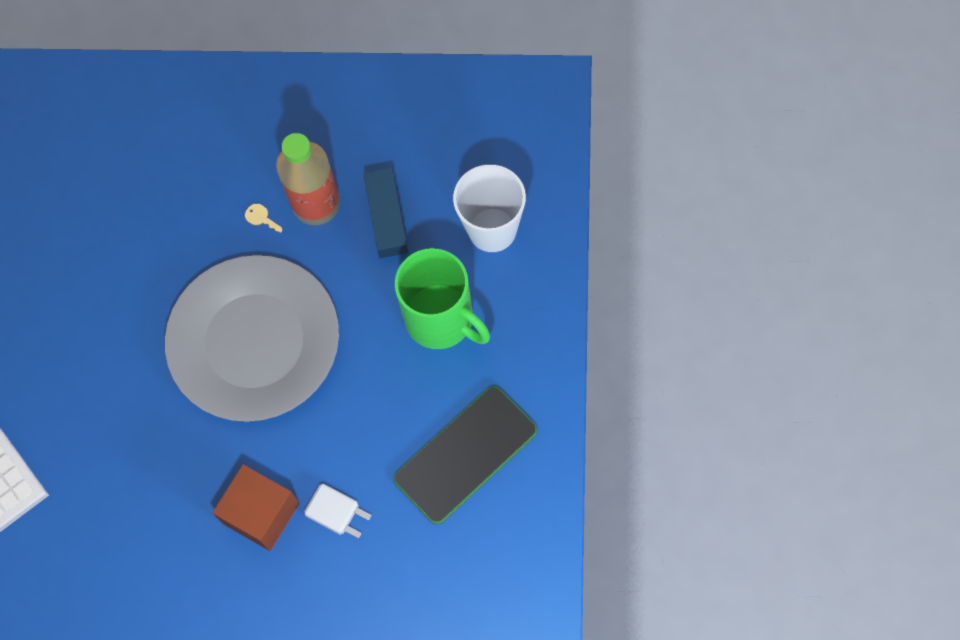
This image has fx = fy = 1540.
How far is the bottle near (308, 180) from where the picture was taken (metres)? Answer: 1.68 m
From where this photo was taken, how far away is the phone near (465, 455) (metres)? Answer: 1.68 m
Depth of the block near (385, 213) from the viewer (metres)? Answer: 1.76 m
